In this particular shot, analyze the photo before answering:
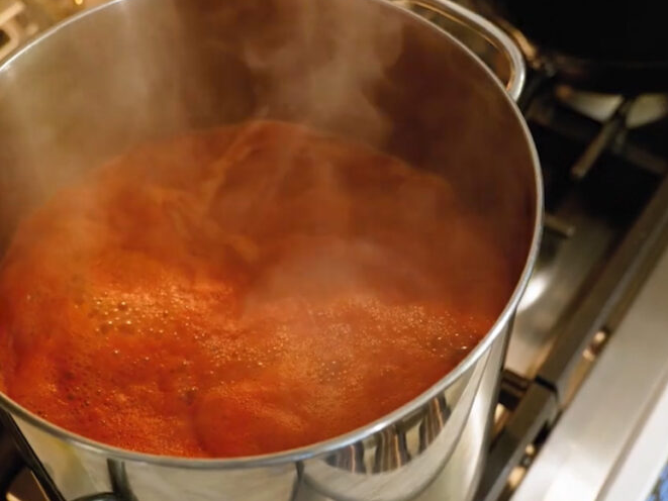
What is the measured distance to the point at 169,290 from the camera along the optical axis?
65 cm

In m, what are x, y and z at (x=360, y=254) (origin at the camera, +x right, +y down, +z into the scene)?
(0.02, 0.00, 0.68)

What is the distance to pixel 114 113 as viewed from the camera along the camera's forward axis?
0.72 m

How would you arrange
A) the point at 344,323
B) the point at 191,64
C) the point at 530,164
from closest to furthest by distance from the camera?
the point at 530,164 → the point at 344,323 → the point at 191,64

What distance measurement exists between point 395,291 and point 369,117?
6.9 inches

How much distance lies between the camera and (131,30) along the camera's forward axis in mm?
657

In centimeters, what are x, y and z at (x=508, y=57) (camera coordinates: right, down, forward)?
(11, -13, 57)

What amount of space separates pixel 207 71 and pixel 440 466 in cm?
40

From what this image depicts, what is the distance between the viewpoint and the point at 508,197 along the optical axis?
612 millimetres

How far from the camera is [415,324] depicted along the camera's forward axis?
61 cm

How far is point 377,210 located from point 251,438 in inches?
9.7

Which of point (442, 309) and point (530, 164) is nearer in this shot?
point (530, 164)

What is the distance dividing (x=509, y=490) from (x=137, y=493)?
274 millimetres

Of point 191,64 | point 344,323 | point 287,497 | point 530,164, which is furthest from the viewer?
point 191,64

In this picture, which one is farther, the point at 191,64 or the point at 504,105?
the point at 191,64

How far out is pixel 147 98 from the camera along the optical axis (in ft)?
2.40

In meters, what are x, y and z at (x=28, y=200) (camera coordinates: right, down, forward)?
(-0.23, -0.04, 0.70)

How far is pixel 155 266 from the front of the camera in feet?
2.20

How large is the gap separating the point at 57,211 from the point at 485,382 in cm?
40

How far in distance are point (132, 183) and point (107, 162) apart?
3 cm

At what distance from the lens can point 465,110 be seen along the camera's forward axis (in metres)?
0.64

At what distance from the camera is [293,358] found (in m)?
0.58

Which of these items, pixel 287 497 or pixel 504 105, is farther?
pixel 504 105
